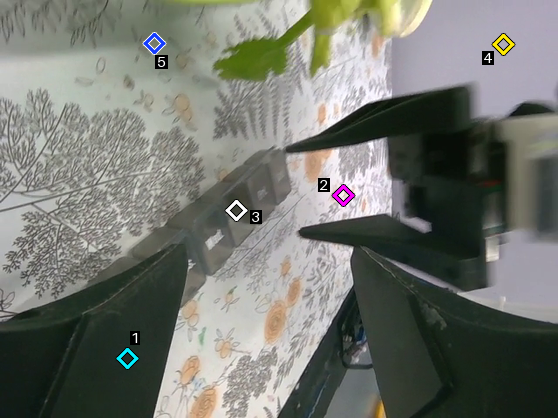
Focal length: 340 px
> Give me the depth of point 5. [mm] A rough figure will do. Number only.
183
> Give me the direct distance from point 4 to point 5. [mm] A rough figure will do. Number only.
622
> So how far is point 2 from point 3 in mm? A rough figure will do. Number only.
269
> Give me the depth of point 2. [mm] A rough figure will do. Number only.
464
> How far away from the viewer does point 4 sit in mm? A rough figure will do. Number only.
567
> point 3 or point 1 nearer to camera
point 1
